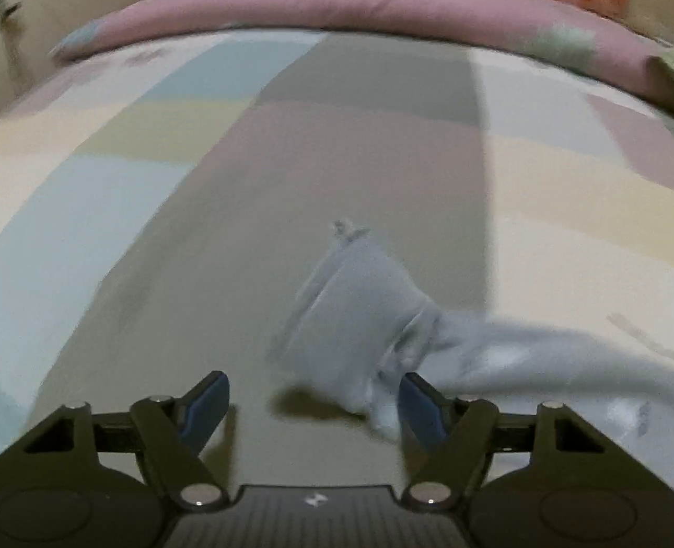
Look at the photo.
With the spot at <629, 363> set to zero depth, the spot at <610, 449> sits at -94 millimetres.
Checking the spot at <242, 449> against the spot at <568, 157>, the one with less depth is the spot at <242, 449>.
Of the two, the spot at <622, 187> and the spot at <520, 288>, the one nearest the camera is the spot at <520, 288>.
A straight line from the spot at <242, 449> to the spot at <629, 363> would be 199 millimetres long.
